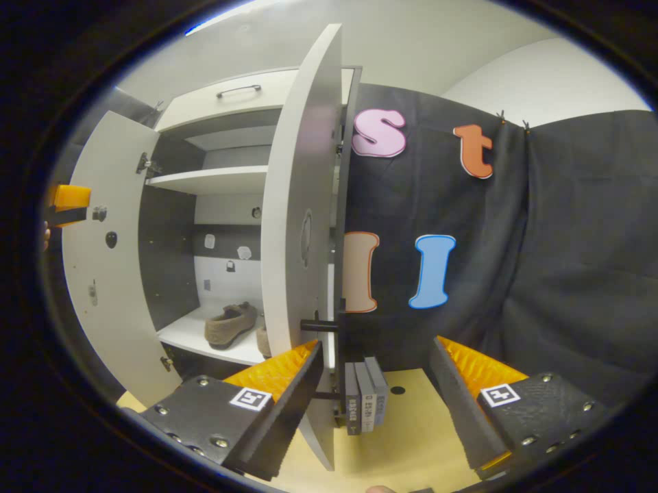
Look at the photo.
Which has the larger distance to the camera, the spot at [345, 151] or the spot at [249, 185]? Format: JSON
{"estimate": "spot at [249, 185]"}
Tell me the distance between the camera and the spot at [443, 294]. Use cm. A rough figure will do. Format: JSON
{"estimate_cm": 73}
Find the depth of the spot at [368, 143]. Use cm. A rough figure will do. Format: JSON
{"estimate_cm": 67}
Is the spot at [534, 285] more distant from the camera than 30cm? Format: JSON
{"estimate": true}
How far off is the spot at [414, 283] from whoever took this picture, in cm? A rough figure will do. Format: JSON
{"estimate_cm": 73}
